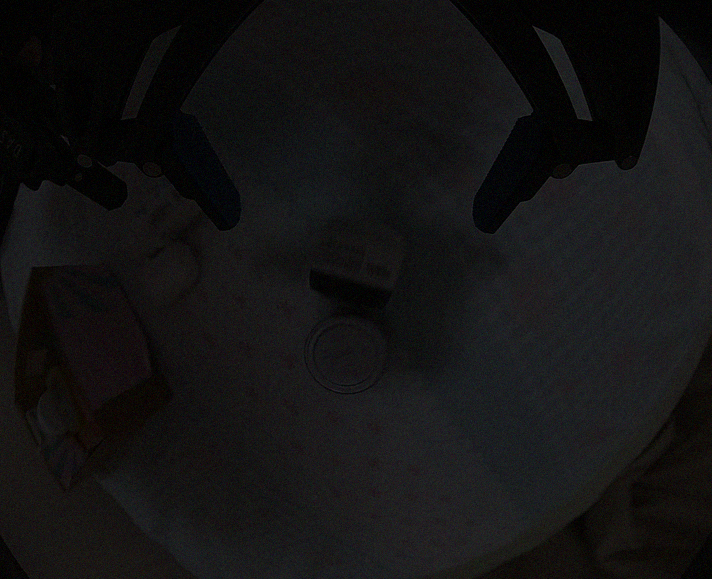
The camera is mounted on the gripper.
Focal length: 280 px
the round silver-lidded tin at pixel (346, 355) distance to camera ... 17 cm.
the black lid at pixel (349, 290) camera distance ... 16 cm.
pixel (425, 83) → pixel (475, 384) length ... 25 cm.
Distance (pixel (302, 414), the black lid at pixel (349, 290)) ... 12 cm.
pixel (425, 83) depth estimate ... 18 cm.
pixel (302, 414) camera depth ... 21 cm.
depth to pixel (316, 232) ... 20 cm.
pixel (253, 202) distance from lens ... 20 cm.
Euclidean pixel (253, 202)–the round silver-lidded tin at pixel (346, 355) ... 14 cm.
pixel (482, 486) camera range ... 21 cm.
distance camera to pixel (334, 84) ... 19 cm.
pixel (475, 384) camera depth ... 20 cm.
